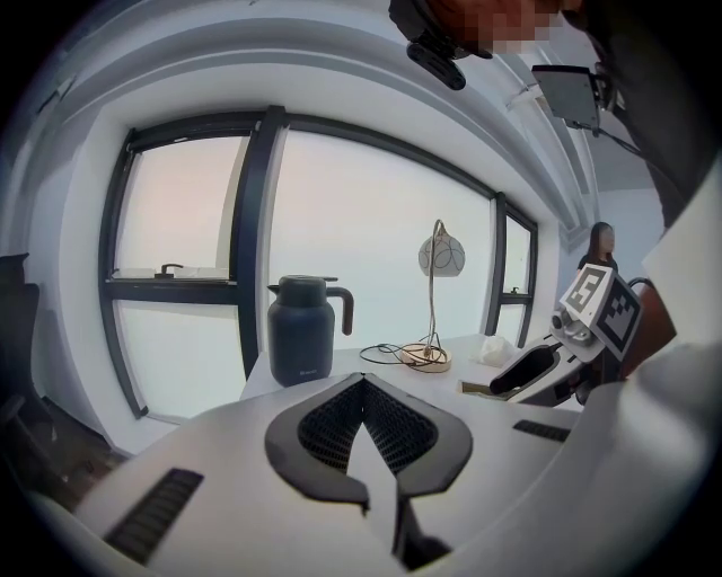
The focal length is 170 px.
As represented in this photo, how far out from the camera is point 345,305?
378mm

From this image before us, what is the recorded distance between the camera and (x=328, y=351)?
32.8 cm

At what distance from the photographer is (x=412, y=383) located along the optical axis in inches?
13.96

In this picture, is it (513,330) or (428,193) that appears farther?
(513,330)

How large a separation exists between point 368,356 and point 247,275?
0.546 metres

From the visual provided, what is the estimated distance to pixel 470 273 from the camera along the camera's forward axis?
110.8 cm

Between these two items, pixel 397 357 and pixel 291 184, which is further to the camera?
pixel 291 184

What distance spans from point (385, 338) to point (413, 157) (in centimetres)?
107.8

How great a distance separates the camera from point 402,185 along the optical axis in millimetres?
848

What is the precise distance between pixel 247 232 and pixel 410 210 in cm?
80.9

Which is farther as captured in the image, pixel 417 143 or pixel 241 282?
pixel 417 143

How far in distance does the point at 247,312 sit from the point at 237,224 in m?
0.357

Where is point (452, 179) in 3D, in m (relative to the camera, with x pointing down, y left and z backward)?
(-0.760, -0.624, -0.963)

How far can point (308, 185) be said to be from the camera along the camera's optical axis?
2.291 feet

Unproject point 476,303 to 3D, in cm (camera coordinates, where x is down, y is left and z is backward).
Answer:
(10.1, -89.2, -117.6)

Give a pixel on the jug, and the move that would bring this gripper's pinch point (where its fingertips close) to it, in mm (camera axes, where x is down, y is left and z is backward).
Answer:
(299, 334), offset (21, 114, -169)

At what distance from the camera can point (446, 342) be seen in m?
0.596

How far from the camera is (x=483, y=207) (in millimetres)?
1093
